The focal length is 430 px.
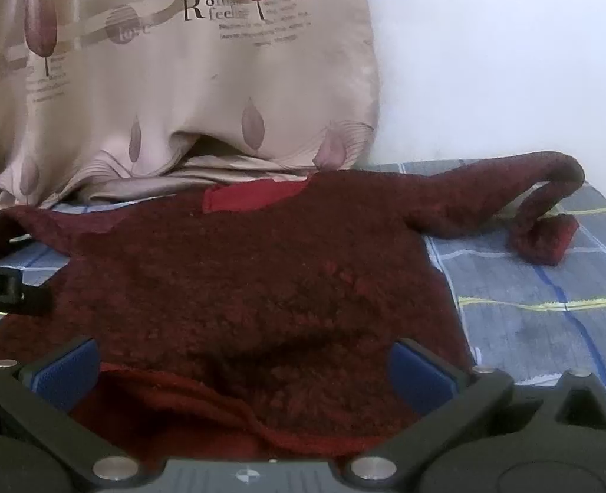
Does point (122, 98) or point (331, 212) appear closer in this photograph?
point (331, 212)

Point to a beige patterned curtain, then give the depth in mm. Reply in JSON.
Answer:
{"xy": [134, 37], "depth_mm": 681}

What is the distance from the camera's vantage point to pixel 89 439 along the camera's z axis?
0.058 meters

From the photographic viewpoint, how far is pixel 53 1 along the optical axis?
57.9cm

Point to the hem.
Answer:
[193, 409]

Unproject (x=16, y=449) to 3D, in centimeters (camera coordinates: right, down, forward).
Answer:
(-4.2, 3.2, 5.0)

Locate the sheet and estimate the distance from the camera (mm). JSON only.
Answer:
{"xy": [576, 314], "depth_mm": 325}

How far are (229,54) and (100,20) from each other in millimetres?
293

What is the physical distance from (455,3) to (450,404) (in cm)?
69.9

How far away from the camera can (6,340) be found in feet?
1.044

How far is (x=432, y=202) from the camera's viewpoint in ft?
1.645

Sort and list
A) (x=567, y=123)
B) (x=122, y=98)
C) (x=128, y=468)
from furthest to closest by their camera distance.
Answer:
(x=122, y=98) > (x=567, y=123) > (x=128, y=468)

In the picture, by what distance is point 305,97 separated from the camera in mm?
690

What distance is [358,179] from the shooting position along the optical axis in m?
0.615

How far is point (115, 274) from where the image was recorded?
419 millimetres

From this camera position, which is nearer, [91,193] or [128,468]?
[128,468]

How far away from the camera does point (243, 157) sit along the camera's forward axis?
2.382 feet

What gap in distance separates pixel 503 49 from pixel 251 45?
0.417m

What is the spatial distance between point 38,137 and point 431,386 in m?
0.781

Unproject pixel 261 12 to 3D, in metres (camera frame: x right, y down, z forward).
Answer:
(-0.058, -0.379, 0.631)

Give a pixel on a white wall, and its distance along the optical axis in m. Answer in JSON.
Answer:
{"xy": [517, 19], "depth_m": 0.582}
